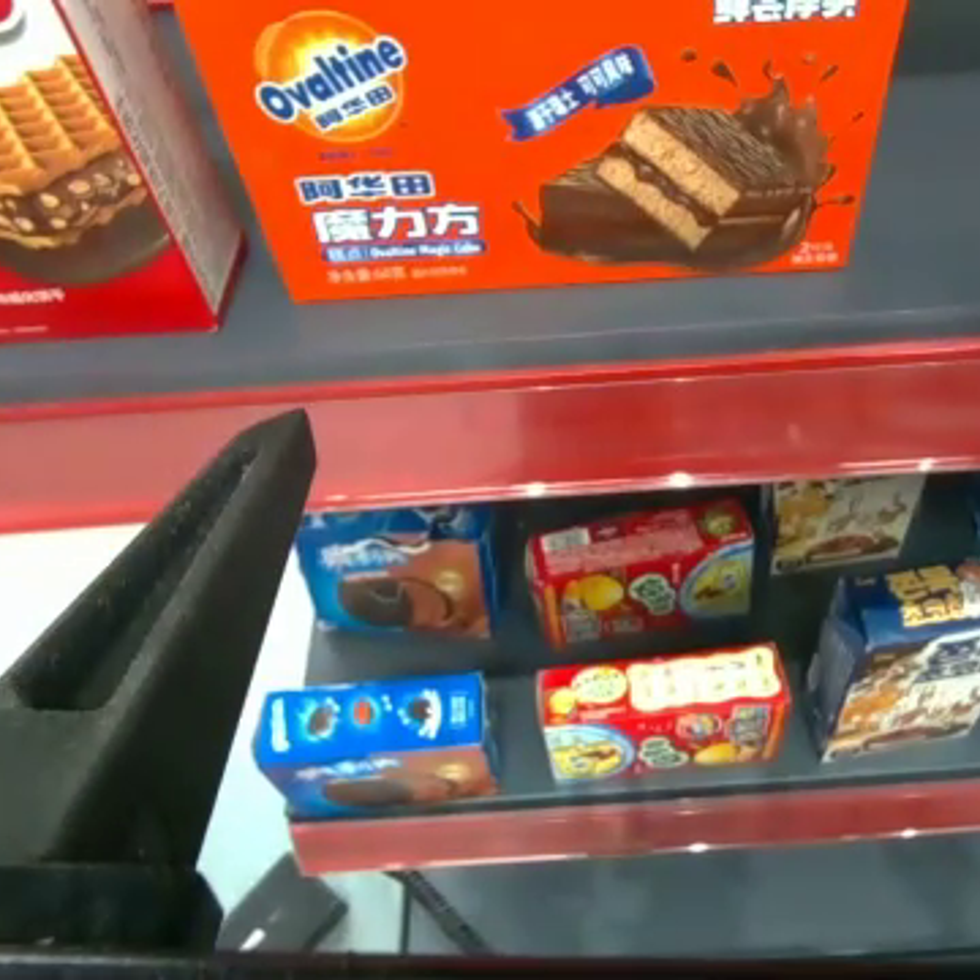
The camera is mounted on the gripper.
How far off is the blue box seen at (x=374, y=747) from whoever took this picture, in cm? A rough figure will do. roughly 54 centimeters
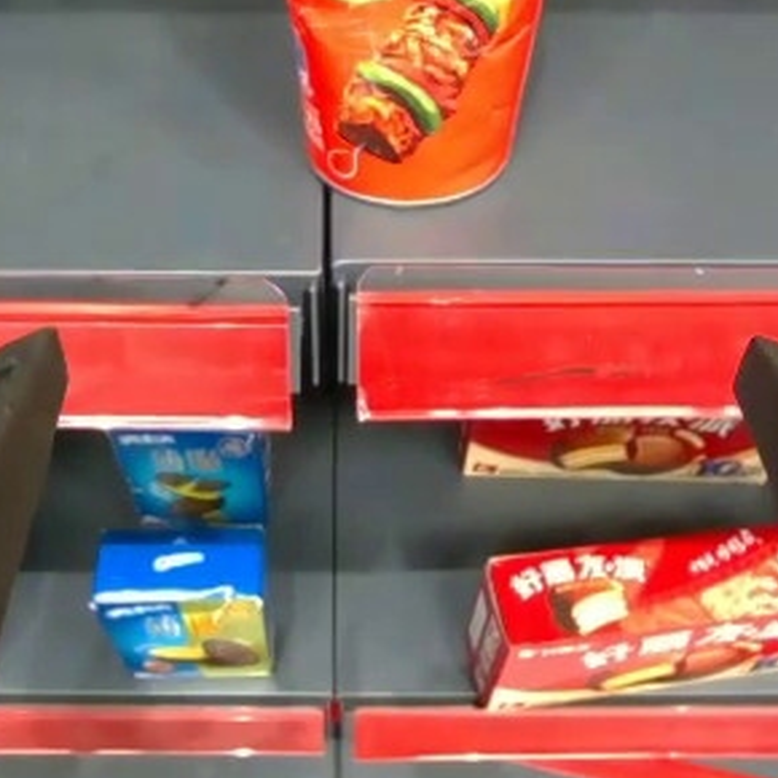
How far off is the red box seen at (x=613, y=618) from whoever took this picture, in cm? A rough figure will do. roughly 46 centimeters
